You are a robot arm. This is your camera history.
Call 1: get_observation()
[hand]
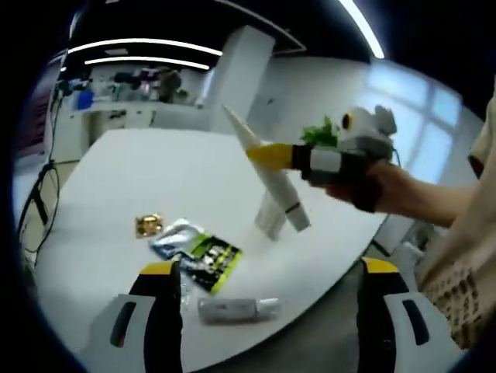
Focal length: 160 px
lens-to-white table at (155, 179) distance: 0.423 m
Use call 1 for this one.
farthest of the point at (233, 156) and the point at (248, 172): The point at (233, 156)
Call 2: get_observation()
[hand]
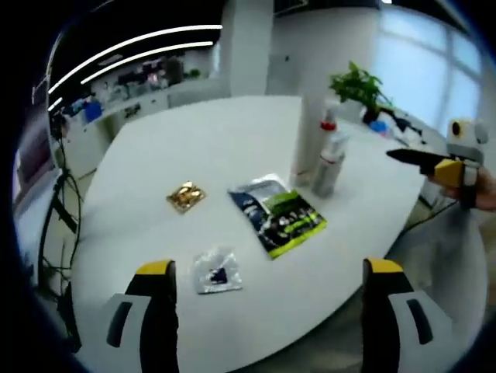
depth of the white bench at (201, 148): 0.436 m
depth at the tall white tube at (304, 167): 0.305 m
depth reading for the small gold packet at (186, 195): 0.291 m
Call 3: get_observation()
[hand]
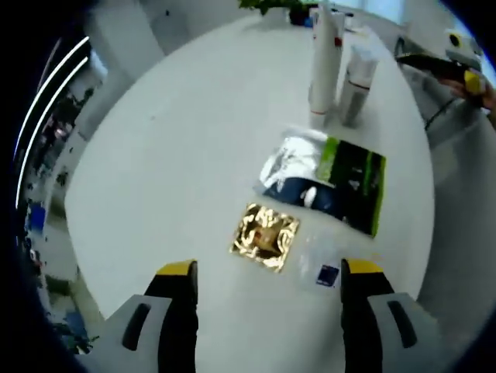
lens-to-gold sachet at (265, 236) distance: 0.178 m
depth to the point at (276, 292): 0.153 m
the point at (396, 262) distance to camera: 0.140 m
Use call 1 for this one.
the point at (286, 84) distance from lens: 2.721 m
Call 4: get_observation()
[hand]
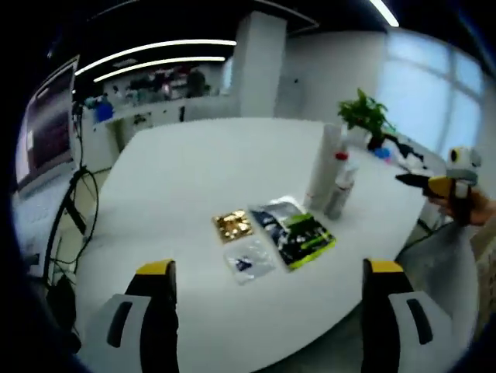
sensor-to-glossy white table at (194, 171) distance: 0.438 m
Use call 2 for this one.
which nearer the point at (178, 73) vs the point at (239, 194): The point at (239, 194)
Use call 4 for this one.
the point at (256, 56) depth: 2.045 m
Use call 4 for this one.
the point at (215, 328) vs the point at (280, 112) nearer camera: The point at (215, 328)
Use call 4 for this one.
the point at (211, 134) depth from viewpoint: 0.728 m
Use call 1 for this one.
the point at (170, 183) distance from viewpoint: 0.438 m
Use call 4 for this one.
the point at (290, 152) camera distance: 0.639 m
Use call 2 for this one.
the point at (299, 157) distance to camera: 0.290 m
